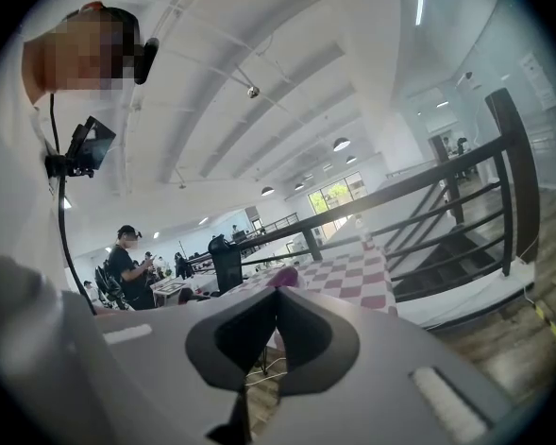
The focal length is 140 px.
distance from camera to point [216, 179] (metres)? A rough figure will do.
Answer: The camera is 5.3 m from point [216, 179].
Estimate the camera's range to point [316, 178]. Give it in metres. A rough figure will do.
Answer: Estimated at 6.4 m.
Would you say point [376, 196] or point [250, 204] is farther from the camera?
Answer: Point [250, 204], I'd say.
